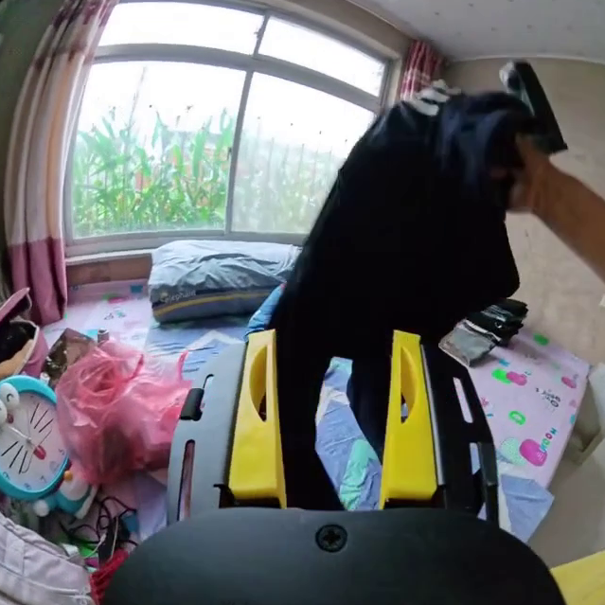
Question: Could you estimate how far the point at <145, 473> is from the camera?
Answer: 487 millimeters

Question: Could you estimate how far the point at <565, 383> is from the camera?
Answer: 942 millimeters

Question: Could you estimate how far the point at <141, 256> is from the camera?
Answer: 1530 millimeters

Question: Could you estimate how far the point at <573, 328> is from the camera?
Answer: 1155 millimeters

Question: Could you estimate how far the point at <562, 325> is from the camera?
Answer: 1220 millimeters

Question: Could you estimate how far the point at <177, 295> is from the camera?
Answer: 1134 millimeters

